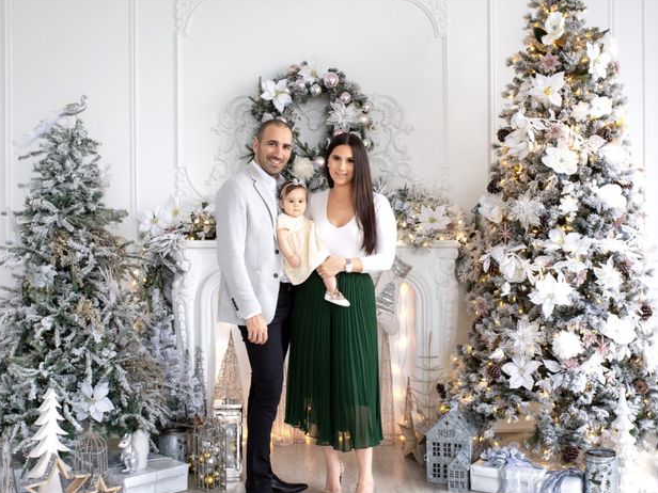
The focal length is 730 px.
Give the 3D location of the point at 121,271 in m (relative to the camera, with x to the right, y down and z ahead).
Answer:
(-1.07, 0.13, 3.72)

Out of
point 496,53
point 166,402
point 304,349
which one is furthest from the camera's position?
point 496,53

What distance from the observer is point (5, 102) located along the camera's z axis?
15.3ft

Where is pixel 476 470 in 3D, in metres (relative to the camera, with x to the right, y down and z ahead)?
(0.74, 1.11, 3.63)

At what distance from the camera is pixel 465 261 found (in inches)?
176

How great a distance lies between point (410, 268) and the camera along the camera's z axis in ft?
14.7

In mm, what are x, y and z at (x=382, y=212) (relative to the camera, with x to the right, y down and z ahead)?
(250, -156, 3394)

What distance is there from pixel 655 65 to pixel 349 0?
2069mm

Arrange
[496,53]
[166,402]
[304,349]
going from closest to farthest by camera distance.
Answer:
[304,349], [166,402], [496,53]

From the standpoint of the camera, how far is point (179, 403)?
415 centimetres

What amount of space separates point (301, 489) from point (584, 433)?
147 cm

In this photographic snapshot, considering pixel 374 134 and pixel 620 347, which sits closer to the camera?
pixel 620 347

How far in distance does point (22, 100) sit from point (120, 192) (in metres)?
0.86

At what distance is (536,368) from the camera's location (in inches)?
151

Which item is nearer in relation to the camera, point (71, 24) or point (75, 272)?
point (75, 272)

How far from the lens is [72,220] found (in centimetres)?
354

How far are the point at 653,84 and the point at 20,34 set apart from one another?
4150 mm

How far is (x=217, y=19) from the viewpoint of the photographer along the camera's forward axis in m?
4.73

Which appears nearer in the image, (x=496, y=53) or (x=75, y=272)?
(x=75, y=272)

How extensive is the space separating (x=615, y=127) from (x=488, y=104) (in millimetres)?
1060

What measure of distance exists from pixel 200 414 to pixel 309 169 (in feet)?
5.27

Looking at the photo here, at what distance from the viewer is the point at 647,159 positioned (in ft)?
16.0

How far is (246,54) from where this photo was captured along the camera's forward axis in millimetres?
4743
